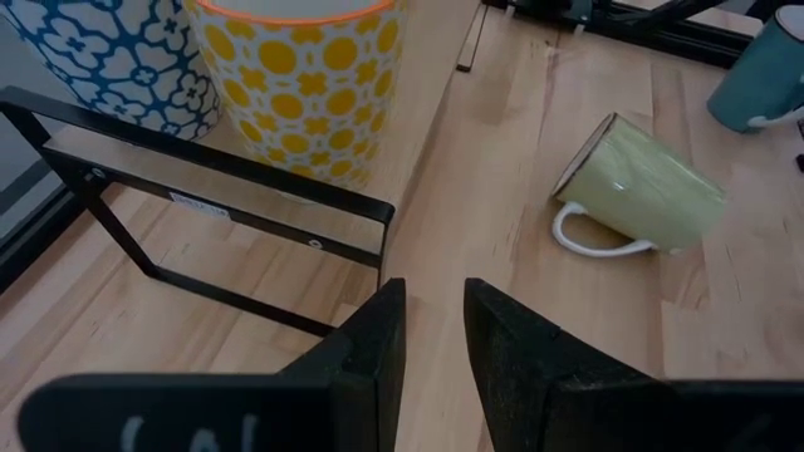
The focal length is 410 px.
### In the picture, if the handle at <573, 209> slid a little to the right, would the sideways gap between the handle at <573, 209> and the blue-patterned mug at <116, 45> widen?
yes

### To push the handle at <573, 209> toward the blue-patterned mug at <116, 45>, which side of the handle at <573, 209> does my hand go on, right or left, from the camera's view?
right

